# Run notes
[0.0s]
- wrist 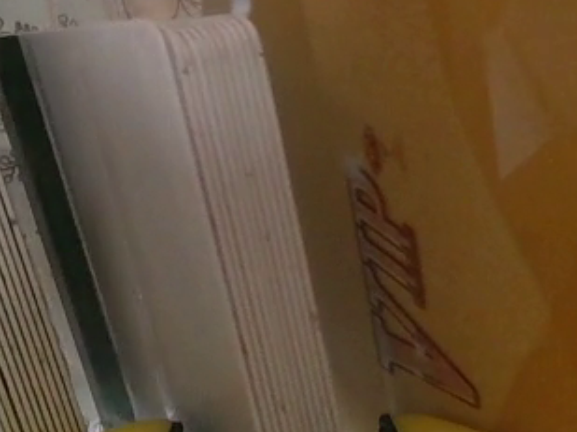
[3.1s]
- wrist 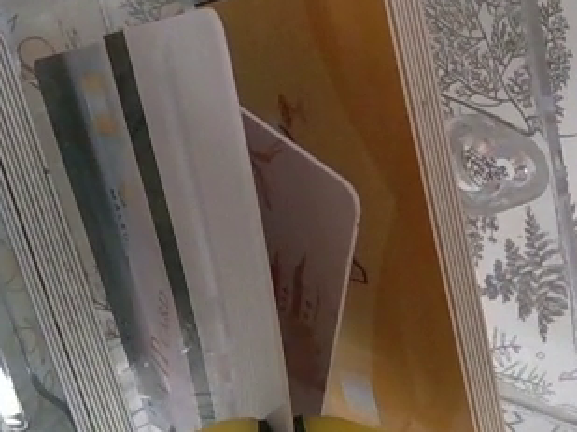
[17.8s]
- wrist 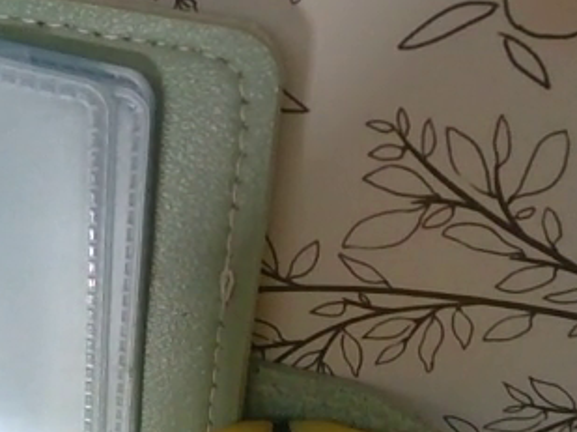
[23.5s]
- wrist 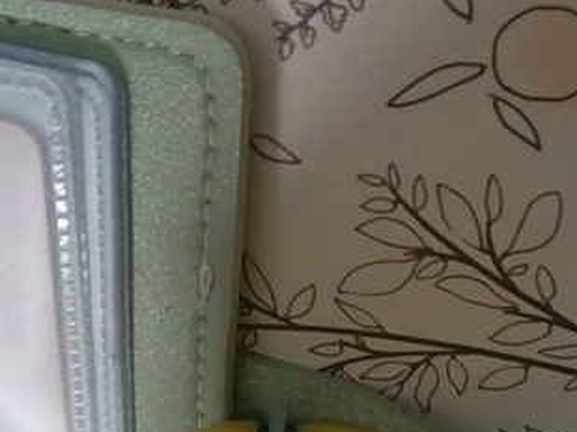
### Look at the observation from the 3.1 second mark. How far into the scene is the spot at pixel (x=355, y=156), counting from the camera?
about 12.0 cm

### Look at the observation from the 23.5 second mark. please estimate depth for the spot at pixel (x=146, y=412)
about 9.3 cm

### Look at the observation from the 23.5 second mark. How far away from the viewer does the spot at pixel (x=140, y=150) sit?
about 7.7 cm

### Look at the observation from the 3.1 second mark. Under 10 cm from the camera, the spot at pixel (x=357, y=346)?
nope

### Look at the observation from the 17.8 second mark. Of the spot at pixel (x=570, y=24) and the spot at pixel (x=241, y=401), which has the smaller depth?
the spot at pixel (x=570, y=24)

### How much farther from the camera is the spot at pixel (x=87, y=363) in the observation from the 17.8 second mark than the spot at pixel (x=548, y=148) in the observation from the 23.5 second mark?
2.3 cm

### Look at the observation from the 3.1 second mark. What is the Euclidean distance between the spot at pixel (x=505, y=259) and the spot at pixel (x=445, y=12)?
about 8.6 cm

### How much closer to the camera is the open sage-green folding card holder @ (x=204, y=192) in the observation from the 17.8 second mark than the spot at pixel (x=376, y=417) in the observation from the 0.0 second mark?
2.6 cm

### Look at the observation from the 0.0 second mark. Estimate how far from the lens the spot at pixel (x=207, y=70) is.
about 7.1 cm

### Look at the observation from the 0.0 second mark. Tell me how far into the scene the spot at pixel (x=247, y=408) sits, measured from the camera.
about 8.1 cm

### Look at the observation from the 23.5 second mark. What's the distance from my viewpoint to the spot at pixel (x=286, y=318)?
about 8.6 cm

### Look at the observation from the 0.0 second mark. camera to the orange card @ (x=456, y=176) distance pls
about 7.7 cm

